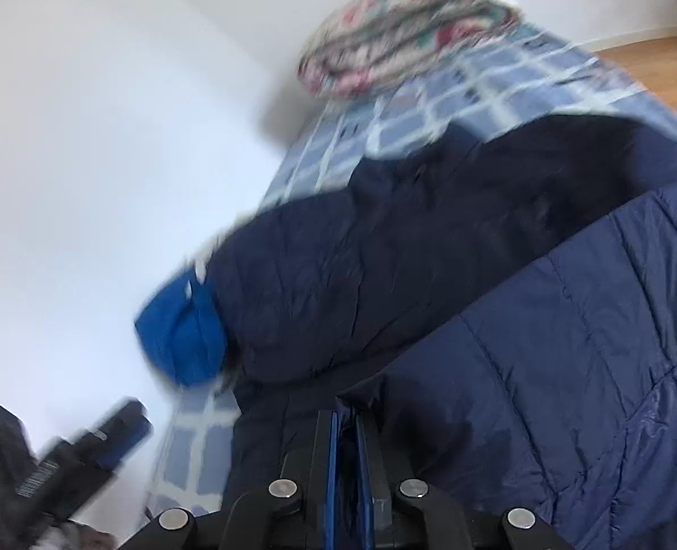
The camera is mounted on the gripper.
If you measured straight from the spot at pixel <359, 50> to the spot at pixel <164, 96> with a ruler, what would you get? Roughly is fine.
0.60 m
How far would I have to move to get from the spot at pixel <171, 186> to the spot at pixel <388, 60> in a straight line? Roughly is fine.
0.70 m
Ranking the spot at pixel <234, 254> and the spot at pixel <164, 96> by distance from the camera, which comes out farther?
the spot at pixel <164, 96>
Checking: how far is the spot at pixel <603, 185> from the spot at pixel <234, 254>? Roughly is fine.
0.47 m
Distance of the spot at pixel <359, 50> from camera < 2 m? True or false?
true
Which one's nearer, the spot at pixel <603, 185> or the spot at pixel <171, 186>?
the spot at pixel <603, 185>
